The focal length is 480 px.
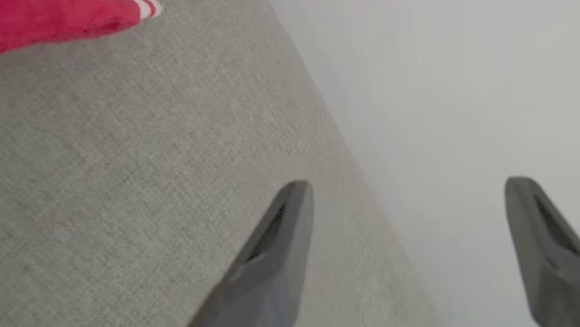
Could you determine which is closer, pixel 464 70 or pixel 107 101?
pixel 107 101

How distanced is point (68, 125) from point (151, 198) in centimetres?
4.5

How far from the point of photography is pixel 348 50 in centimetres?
58.0

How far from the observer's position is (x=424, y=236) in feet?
2.363

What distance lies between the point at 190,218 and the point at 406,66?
15.68 inches

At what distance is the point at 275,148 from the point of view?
0.326 m

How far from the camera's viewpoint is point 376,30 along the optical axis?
0.556 m

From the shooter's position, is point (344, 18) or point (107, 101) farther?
point (344, 18)

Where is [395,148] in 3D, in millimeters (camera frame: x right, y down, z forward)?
(140, -19, 644)

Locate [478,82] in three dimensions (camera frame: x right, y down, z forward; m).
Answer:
(0.223, -0.096, 0.552)

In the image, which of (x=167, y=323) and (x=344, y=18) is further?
(x=344, y=18)

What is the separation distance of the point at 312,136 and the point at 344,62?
23.6cm

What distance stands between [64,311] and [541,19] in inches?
19.67

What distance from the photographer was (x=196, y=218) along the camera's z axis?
0.814 feet

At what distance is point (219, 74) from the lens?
0.299 metres

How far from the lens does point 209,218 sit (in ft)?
0.840

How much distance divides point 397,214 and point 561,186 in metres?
0.235

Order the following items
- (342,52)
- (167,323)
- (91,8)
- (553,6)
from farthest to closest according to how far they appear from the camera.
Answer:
(342,52), (553,6), (167,323), (91,8)

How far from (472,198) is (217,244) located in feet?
1.609

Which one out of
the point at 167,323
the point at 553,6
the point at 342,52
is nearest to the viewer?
the point at 167,323

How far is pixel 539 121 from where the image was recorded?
55.1cm

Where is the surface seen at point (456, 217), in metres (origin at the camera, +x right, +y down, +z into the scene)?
(0.237, 0.081, 0.681)

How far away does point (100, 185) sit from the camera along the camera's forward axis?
21.3 cm
